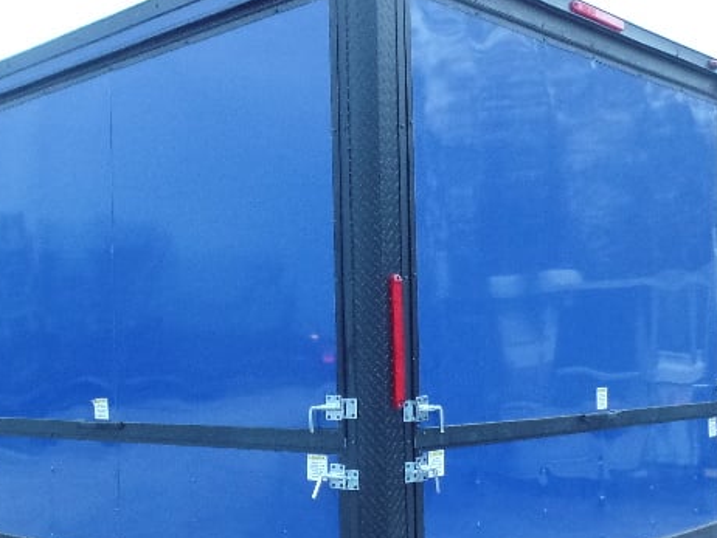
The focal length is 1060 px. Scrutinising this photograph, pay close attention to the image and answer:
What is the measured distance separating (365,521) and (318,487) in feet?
0.70

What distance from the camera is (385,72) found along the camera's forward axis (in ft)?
11.3

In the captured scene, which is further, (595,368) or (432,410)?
(595,368)

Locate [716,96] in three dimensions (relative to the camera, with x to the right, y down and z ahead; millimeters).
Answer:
(1654, -792, 5406)

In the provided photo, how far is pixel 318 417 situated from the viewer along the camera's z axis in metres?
3.47

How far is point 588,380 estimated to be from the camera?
173 inches

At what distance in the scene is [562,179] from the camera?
4316mm

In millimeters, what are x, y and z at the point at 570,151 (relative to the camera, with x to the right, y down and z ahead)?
(811, -450, 4385)

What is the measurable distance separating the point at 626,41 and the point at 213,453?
2.47 m

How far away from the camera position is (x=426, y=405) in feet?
11.5

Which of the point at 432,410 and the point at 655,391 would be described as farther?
the point at 655,391

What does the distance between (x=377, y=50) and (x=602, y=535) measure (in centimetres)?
220

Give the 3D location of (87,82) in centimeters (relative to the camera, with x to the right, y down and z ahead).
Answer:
(-112, -77, 437)

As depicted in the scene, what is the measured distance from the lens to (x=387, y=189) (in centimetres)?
343

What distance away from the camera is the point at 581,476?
14.1ft

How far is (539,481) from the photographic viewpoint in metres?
4.05

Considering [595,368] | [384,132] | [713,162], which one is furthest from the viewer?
[713,162]

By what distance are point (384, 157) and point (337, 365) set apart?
67 cm

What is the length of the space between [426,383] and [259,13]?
55.0 inches

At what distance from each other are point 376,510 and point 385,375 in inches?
16.7

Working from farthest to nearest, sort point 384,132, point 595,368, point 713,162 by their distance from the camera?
point 713,162, point 595,368, point 384,132

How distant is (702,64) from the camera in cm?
525
